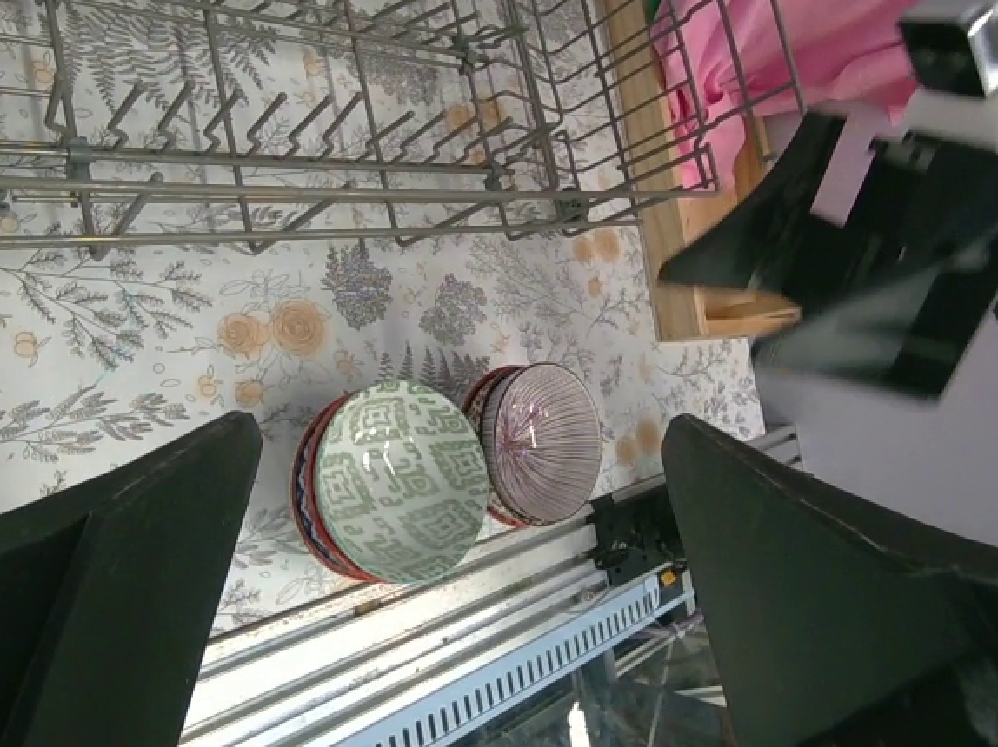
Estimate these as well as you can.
How far laterally do the gripper fingers have to travel to be aligned with the green-patterned bowl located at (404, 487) (meters)?
Answer: Around 0.044 metres to the left.
Does the TCP fall short of the green-patterned bowl after 0.09 metres along its heading?
Answer: yes
